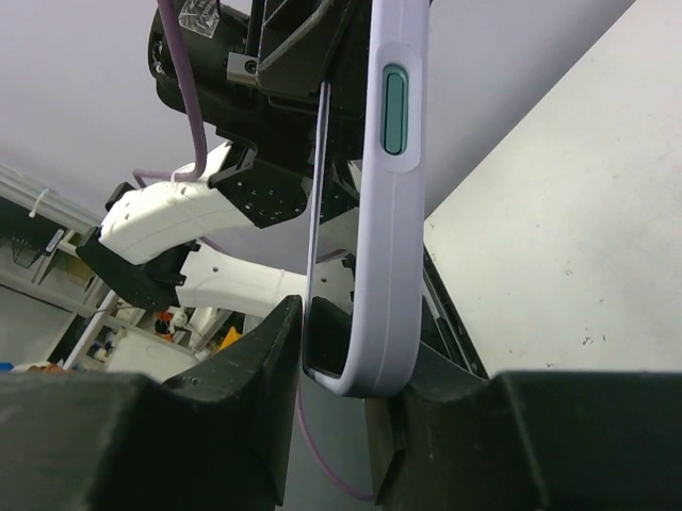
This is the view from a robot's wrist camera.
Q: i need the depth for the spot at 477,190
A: Roughly 65.4 cm from the viewpoint.
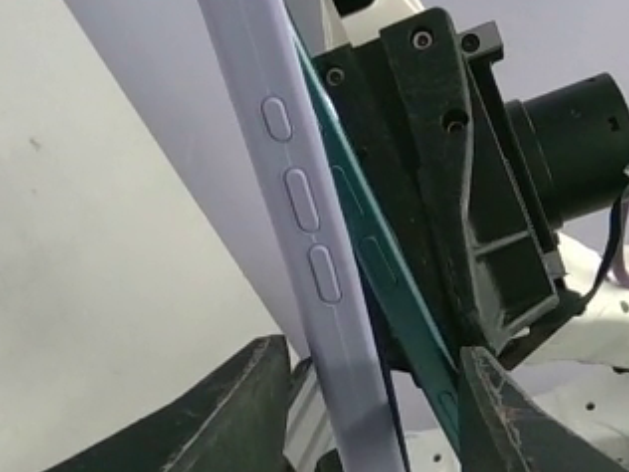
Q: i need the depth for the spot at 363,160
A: Roughly 23.1 cm from the viewpoint.
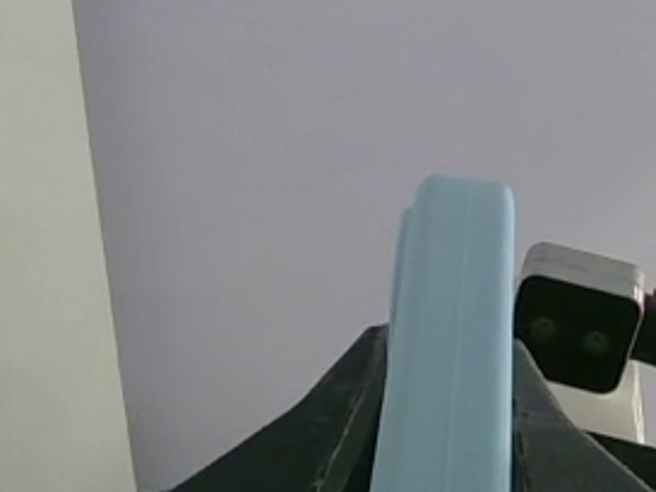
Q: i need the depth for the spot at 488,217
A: Roughly 10.7 cm from the viewpoint.
